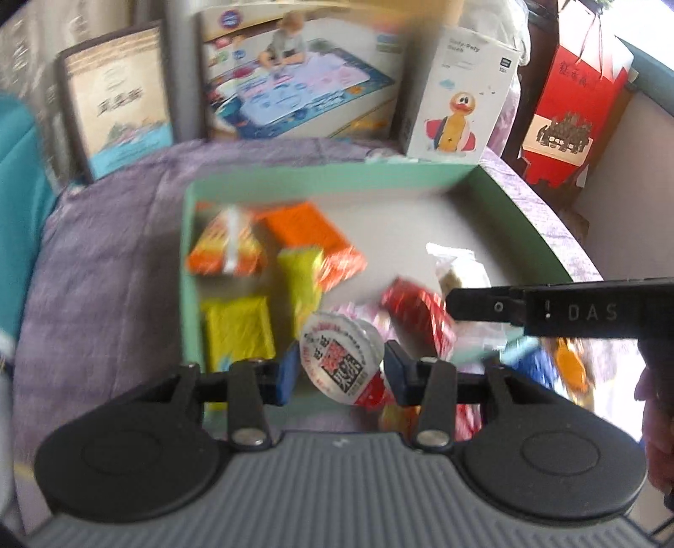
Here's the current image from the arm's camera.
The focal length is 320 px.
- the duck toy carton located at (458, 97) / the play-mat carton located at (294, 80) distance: 24.5 centimetres.
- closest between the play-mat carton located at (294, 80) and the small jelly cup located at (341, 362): The small jelly cup.
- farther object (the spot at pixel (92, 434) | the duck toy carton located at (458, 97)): The duck toy carton located at (458, 97).
